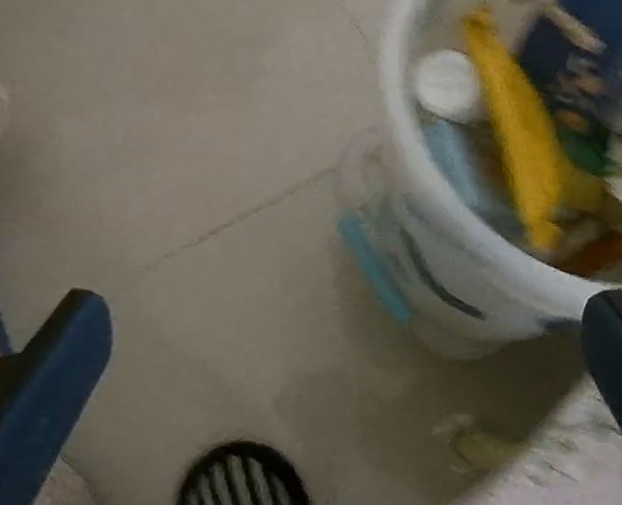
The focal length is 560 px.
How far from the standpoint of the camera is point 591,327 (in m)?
0.102

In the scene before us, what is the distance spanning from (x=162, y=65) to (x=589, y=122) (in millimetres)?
436

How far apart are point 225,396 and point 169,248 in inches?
5.49

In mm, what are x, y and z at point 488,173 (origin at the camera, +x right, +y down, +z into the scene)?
(79, -34, 242)

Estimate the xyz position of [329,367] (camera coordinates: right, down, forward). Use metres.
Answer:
(0.015, 0.097, 0.467)

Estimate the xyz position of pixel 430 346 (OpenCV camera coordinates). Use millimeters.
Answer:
(98, 81, 464)

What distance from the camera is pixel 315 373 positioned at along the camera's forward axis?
0.466 meters

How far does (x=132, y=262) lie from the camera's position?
494 mm

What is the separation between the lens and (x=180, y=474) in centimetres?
44.7

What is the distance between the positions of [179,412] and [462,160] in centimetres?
33.6

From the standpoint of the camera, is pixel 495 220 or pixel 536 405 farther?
pixel 536 405

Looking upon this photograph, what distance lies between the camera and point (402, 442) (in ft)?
1.474

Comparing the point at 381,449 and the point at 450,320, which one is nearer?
the point at 450,320

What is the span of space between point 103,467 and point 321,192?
31.8 centimetres

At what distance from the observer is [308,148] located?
1.689ft

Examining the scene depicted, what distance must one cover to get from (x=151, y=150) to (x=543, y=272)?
16.86 inches

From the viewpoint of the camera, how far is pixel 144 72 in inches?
21.20

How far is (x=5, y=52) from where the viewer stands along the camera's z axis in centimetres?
55.1

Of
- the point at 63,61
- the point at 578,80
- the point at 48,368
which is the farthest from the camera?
the point at 63,61

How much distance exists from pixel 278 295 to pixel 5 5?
48.1 cm

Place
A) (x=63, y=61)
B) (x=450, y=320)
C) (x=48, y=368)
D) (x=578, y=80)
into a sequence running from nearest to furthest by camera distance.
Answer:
(x=48, y=368) → (x=578, y=80) → (x=450, y=320) → (x=63, y=61)

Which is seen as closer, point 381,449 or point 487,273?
point 487,273

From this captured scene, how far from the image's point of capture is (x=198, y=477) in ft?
1.392
